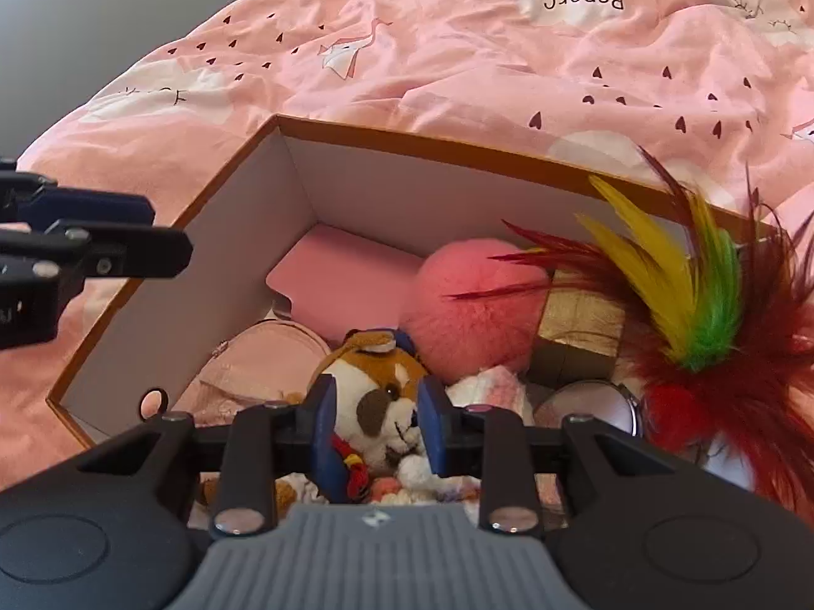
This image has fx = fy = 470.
Does dragging the pink pouch leftward take it away from the middle of the image? Format: JSON
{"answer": "yes"}
If a robot cleared objects in order of distance from the camera, nearest first, would the plush dog be cleared before the feather toy? Format: JSON
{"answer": "no"}
Shifting the plush dog which way, left or right in the camera view, would widen the horizontal gap between it and the feather toy? Format: JSON
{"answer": "left"}
With left and right reversed by mistake, which of the feather toy or the plush dog would be picked as 'the one on the right'? Format: JSON
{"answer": "the plush dog"}
Should the camera swing left or right to bring the pink pouch toward the centre of the view? Format: JSON
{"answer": "left"}
A person stands in front of the camera, facing it. Which of their hands, right or left, is nearer to the gold box at pixel (x=579, y=323)? Format: JSON
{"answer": "left"}
